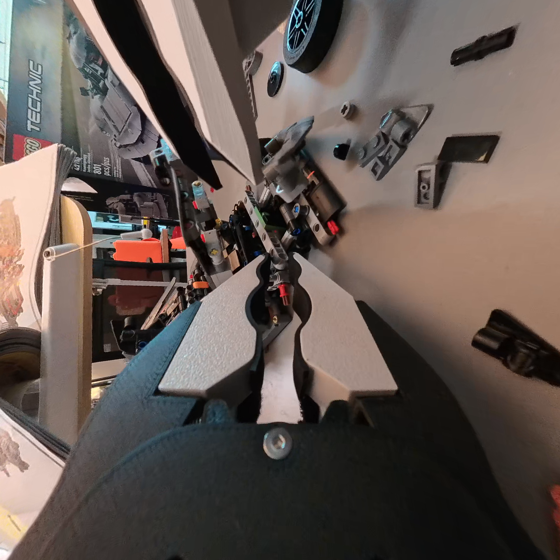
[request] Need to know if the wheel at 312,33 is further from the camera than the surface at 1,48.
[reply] nope
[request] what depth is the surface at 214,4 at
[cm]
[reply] 6.5 cm
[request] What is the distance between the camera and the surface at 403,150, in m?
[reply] 0.103 m
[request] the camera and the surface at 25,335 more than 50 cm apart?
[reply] nope
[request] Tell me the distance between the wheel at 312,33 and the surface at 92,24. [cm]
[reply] 10.9 cm
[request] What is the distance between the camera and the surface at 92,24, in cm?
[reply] 9.5 cm
